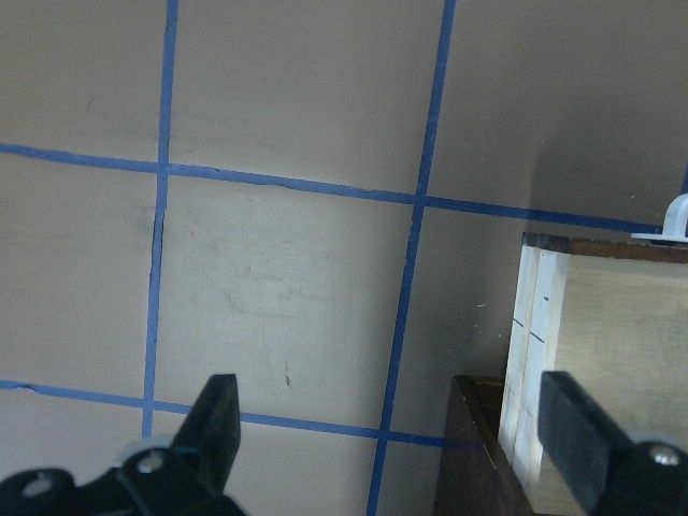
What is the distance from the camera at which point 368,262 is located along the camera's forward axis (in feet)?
1.547

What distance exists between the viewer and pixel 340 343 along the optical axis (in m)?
0.485

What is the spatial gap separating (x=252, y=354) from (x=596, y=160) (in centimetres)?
36.7

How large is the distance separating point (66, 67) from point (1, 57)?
0.059 metres

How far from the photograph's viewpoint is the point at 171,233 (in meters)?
0.471

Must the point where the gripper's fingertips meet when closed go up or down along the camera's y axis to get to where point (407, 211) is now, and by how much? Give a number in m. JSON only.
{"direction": "up", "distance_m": 0.081}

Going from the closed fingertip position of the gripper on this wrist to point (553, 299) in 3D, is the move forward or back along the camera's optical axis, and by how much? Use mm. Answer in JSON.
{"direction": "forward", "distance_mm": 143}

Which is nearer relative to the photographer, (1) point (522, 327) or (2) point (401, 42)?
(1) point (522, 327)

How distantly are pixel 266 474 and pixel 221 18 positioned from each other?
436 millimetres

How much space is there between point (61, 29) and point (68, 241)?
0.622ft

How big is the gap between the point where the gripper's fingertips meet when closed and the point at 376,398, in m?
0.350

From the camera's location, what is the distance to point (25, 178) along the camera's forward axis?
465mm

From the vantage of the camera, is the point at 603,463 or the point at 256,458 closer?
the point at 603,463

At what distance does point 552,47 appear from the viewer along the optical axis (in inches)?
17.20

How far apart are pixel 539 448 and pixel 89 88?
1.524 feet

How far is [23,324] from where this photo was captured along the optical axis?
48.9 cm

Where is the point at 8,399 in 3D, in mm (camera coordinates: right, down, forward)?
(-347, 144, 503)

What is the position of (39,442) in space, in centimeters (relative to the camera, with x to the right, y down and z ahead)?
(-32.0, 19.0, 51.0)

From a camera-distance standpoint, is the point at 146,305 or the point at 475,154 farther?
the point at 146,305

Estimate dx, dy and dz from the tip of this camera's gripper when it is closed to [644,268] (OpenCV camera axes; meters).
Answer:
(0.192, -0.031, 0.190)

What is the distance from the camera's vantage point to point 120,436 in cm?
50.7

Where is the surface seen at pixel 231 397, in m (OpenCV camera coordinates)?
(-0.033, 0.038, 0.137)

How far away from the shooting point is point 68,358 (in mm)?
494

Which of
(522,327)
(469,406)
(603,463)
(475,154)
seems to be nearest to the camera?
(603,463)

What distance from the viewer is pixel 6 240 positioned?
1.558ft

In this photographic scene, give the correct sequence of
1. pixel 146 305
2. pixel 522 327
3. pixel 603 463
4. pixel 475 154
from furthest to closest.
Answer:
pixel 146 305 > pixel 475 154 > pixel 522 327 > pixel 603 463

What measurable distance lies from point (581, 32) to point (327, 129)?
0.772 ft
